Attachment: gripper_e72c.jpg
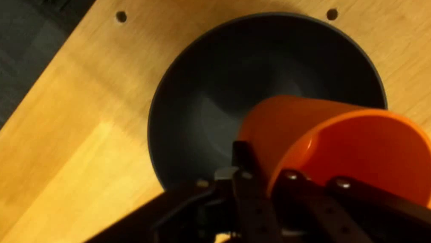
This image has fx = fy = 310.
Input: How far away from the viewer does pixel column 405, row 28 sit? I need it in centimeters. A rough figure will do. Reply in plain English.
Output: The distance from the camera to pixel column 405, row 28 is 28 cm.
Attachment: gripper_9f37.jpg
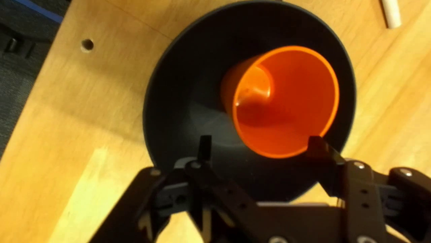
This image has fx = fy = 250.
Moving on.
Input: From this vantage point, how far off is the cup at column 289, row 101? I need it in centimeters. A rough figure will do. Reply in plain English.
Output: From where the picture was taken, the cup at column 289, row 101 is about 23 cm away.
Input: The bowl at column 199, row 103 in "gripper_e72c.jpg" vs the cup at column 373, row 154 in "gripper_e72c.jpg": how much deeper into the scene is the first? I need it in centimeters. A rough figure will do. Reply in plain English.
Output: Along the optical axis, the bowl at column 199, row 103 in "gripper_e72c.jpg" is offset behind the cup at column 373, row 154 in "gripper_e72c.jpg" by 11 cm.
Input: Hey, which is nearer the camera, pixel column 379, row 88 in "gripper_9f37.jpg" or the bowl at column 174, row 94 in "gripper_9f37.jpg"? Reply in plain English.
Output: Comparing pixel column 379, row 88 in "gripper_9f37.jpg" and the bowl at column 174, row 94 in "gripper_9f37.jpg", the smaller distance from the camera belongs to the bowl at column 174, row 94 in "gripper_9f37.jpg".
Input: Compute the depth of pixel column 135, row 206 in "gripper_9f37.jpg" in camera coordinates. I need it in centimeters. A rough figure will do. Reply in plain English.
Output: Pixel column 135, row 206 in "gripper_9f37.jpg" has a depth from the camera of 9 cm.
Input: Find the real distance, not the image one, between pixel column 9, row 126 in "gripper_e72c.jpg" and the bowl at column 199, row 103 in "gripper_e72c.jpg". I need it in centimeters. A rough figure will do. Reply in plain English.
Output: The 3D distance between pixel column 9, row 126 in "gripper_e72c.jpg" and the bowl at column 199, row 103 in "gripper_e72c.jpg" comes to 20 cm.
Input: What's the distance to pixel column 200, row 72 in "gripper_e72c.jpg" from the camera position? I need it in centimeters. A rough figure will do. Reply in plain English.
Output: The distance between the camera and pixel column 200, row 72 in "gripper_e72c.jpg" comes out to 27 cm.
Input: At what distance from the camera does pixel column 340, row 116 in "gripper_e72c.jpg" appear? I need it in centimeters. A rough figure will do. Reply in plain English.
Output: From where the picture was taken, pixel column 340, row 116 in "gripper_e72c.jpg" is about 13 cm away.
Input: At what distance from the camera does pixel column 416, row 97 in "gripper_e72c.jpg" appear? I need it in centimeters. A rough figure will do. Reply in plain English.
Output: From where the picture was taken, pixel column 416, row 97 in "gripper_e72c.jpg" is about 29 cm away.
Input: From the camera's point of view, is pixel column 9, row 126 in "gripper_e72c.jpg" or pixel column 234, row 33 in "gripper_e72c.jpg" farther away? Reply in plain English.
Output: Comparing pixel column 234, row 33 in "gripper_e72c.jpg" with pixel column 9, row 126 in "gripper_e72c.jpg", the object at greater depth is pixel column 9, row 126 in "gripper_e72c.jpg".
